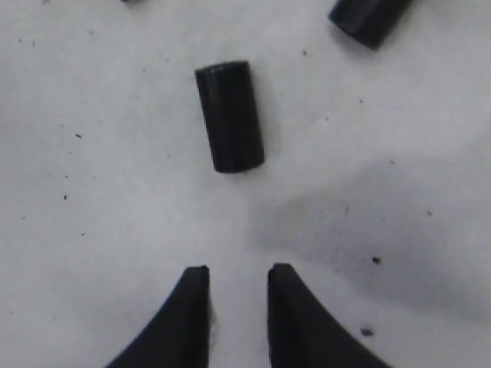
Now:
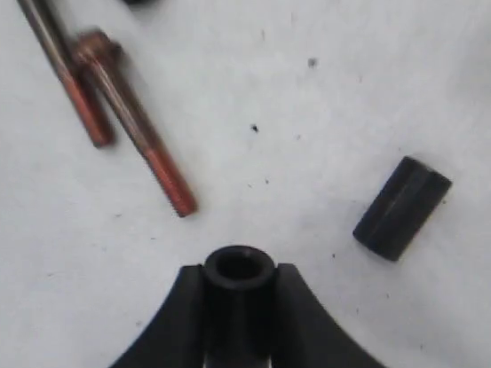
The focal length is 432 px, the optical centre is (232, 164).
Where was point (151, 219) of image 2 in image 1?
[87, 5]
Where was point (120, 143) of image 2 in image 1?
out of view
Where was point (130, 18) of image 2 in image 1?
out of view
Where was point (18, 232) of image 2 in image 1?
out of view
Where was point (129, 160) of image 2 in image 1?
out of view
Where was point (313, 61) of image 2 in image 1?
out of view
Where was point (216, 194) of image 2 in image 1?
out of view
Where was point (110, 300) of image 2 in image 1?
[46, 107]
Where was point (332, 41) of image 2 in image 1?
out of view
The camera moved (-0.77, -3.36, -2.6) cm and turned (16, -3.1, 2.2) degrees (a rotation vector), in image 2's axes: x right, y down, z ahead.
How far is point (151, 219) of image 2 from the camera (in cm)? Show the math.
Same point in image 1: (87, 5)
Lens distortion: small
Without the rotation = (87, 5) rotated by (-16, 3.1, -2.2) degrees = (117, 138)
Parallax in y = 138 - 219 = -81 px
Pixels from centre = 138 - 164 = -26 px
Depth = (focal length * move down - pixels from centre * move ahead) / parallax = (432 * (-3.36) - (-26) * (-2.6)) / (-81) = (-1451.52 - 67.6) / (-81) = -1519.12 / (-81) = 18.8 cm
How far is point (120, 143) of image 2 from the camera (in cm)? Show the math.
Same point in image 1: out of view, so can't triangulate
Depth by eye: about 18.9 cm
